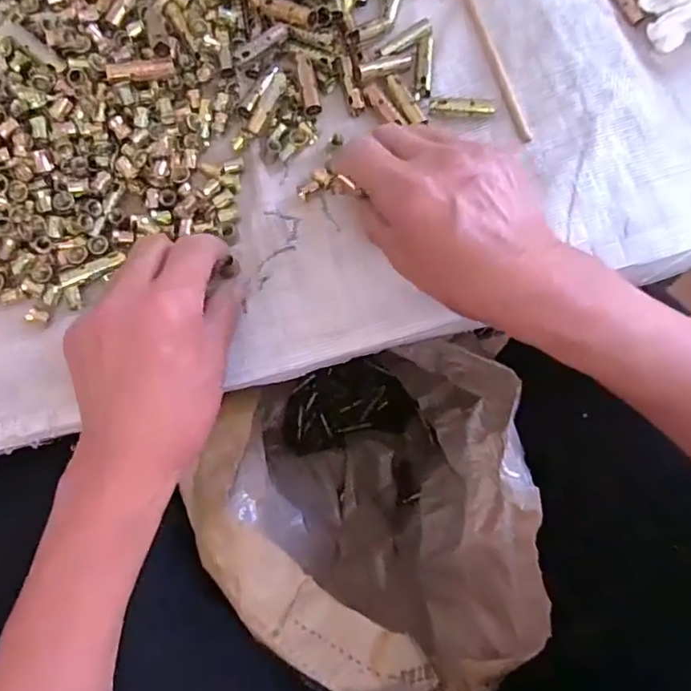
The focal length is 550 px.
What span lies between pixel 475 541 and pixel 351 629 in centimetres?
10.1

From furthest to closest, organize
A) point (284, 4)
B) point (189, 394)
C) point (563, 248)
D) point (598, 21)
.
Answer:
point (598, 21) > point (284, 4) > point (563, 248) > point (189, 394)

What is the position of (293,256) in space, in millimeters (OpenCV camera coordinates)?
(-32, -55, 331)

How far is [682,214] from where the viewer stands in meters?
0.34

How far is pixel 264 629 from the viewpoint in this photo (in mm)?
331

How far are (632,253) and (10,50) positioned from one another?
406 mm

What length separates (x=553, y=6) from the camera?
355 millimetres

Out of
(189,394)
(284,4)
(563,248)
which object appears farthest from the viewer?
(284,4)

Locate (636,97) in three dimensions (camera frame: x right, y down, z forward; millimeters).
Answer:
(183, -158, 351)

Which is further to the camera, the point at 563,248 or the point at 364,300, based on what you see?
the point at 364,300

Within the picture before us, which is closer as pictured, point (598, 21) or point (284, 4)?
point (284, 4)

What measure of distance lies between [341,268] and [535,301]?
0.363 feet

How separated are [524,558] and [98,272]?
0.32 meters

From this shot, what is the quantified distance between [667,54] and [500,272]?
220mm

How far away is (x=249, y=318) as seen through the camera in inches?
12.69

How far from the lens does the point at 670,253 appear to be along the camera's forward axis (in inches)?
13.29

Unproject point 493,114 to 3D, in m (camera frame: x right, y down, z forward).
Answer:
(0.094, -0.148, 0.346)

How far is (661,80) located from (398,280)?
24.1 centimetres

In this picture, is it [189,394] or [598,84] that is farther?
[598,84]

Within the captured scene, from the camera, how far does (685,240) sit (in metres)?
0.34

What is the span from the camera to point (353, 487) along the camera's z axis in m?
0.57

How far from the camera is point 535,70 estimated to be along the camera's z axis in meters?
0.35

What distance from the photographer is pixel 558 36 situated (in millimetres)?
352
